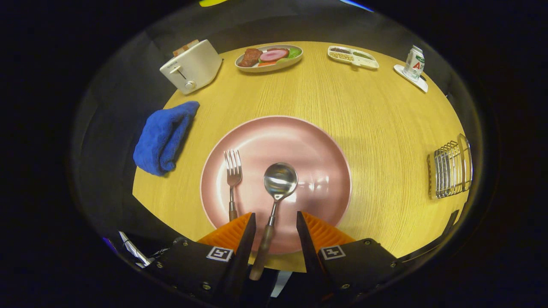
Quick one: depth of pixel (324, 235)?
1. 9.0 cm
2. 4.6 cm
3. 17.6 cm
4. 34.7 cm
1
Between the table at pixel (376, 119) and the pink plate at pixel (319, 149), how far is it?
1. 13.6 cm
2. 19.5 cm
1
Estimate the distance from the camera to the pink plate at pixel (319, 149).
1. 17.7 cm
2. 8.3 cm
1
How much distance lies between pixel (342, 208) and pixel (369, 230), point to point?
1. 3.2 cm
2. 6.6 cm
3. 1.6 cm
2
